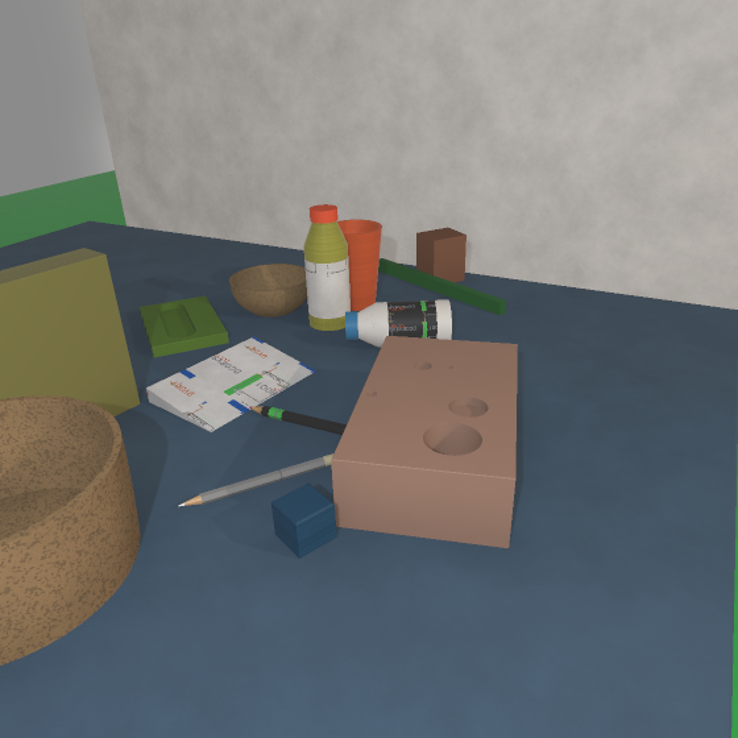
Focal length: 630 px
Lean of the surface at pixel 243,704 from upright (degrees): 90 deg
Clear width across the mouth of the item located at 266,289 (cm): 9 cm
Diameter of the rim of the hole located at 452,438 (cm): 4 cm
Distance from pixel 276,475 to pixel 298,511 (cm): 8 cm
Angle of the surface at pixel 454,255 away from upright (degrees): 0 deg
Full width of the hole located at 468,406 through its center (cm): 3 cm
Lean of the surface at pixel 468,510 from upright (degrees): 0 deg
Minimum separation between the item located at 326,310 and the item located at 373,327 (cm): 3 cm
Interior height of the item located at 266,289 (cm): 4 cm
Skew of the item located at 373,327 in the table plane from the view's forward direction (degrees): 89 deg
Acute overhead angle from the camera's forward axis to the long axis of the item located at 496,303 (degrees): 39 deg
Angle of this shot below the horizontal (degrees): 28 deg
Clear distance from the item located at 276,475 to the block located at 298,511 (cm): 5 cm
